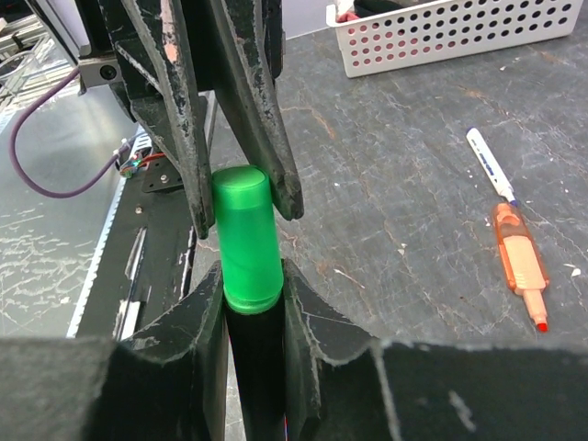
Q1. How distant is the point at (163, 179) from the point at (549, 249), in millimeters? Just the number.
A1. 415

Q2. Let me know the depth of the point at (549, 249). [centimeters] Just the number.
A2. 33.9

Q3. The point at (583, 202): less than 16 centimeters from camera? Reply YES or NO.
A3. NO

